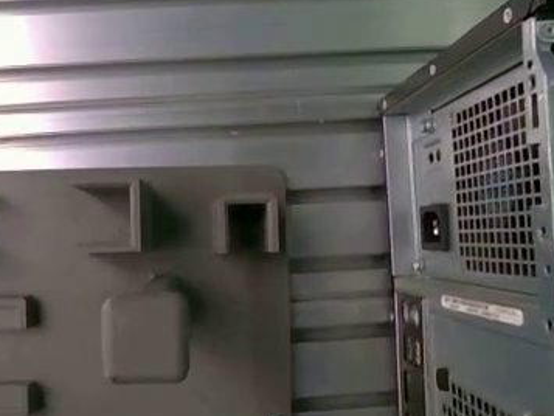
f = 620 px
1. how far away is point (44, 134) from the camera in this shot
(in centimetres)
34.0
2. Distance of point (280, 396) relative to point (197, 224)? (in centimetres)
10.7
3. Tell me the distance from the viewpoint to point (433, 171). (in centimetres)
32.5
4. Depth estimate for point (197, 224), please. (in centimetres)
34.2
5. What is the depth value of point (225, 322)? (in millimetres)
342
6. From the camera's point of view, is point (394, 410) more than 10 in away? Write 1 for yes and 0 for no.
1
